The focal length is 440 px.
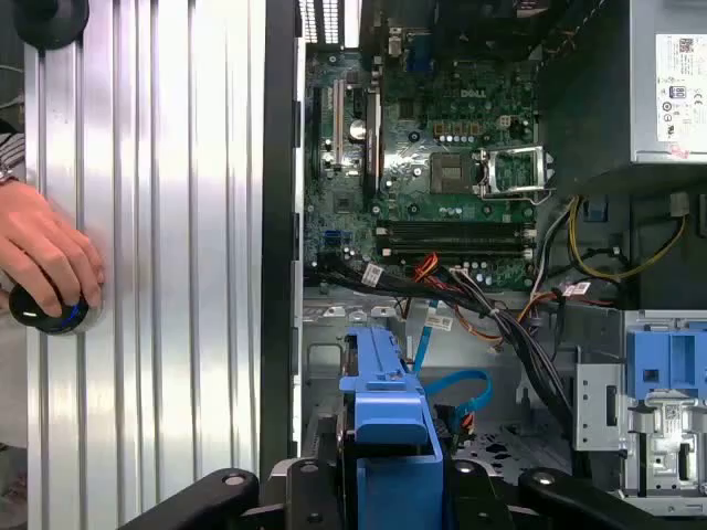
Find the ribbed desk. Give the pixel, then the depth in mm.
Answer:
(166, 276), 463 mm

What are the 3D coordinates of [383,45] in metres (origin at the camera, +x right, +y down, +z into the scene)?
(0.033, -0.225, 0.437)

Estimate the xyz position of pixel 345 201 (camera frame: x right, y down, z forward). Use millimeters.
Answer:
(-6, -70, 448)

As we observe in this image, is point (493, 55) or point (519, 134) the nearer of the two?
point (493, 55)

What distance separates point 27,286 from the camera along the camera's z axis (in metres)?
0.388

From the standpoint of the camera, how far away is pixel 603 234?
463 millimetres

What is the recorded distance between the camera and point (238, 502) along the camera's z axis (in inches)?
3.98

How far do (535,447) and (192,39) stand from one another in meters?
0.544

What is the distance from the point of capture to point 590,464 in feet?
1.084

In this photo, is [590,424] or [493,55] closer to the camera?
[590,424]

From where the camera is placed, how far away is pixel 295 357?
29.5 centimetres

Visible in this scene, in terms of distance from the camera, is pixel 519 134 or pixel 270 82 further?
pixel 519 134

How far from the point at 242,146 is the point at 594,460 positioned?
1.417 feet

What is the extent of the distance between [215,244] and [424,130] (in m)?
0.249

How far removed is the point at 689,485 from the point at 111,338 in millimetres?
524

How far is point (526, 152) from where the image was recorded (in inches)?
17.69

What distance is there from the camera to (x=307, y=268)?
0.428 metres

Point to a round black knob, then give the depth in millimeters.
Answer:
[39,314], 409 millimeters

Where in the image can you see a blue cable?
(482,391)

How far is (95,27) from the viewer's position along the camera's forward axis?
18.42 inches

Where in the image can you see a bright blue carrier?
(387, 414)
